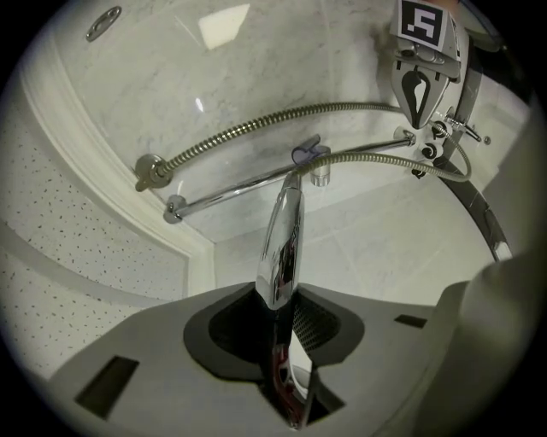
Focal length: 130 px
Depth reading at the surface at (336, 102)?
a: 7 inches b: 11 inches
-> a
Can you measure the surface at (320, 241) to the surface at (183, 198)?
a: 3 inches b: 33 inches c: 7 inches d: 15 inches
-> d
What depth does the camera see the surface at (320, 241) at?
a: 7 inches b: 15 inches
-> b
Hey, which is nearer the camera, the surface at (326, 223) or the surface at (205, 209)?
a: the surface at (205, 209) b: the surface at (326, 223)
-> a
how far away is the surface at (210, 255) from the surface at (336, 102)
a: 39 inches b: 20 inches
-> b
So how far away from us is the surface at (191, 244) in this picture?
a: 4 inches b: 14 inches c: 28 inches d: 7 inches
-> b
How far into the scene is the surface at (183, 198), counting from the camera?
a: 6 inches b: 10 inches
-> b
